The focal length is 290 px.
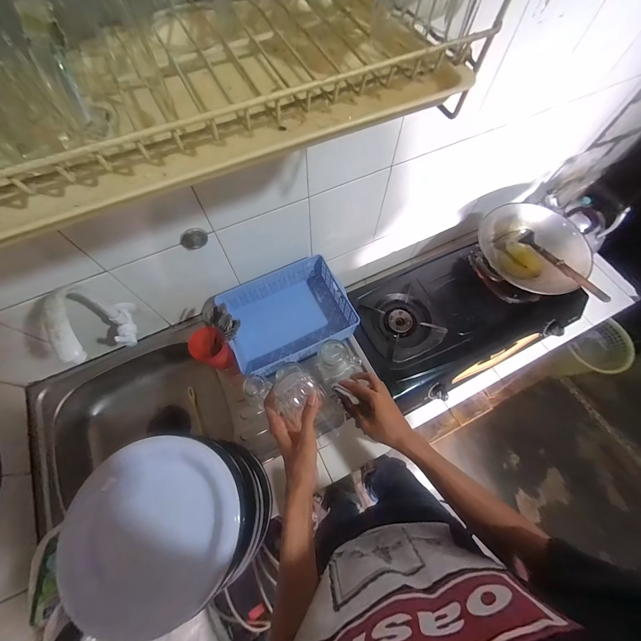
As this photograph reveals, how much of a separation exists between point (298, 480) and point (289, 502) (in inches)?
1.18

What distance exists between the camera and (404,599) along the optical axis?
0.929ft

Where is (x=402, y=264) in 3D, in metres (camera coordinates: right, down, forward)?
(0.305, -0.210, 1.086)

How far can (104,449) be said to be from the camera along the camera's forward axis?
2.368 feet

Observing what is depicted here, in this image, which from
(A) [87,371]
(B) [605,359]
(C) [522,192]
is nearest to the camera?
(A) [87,371]

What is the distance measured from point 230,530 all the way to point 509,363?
0.897m

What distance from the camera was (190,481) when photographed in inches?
16.27

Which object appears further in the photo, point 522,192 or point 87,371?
point 522,192

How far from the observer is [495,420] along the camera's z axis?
1.424 m

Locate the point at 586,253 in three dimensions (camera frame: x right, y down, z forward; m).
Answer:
(0.738, -0.186, 0.806)

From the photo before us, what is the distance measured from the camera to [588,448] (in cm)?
141.0

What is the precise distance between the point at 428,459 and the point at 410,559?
0.433 feet

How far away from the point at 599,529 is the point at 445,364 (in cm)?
127.5

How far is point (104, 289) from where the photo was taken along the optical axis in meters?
0.532

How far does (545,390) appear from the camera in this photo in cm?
147.9

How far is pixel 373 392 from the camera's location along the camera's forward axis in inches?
19.92

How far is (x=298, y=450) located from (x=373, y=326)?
20.54 inches

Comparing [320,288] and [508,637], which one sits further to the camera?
[320,288]

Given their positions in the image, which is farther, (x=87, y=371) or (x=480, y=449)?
(x=480, y=449)

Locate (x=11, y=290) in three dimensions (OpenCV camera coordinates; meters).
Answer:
(-0.507, -0.049, 0.476)

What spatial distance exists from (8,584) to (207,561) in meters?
0.406

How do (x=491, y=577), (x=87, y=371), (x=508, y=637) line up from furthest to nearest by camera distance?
(x=87, y=371) > (x=491, y=577) > (x=508, y=637)

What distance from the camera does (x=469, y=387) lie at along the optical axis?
2.931 feet
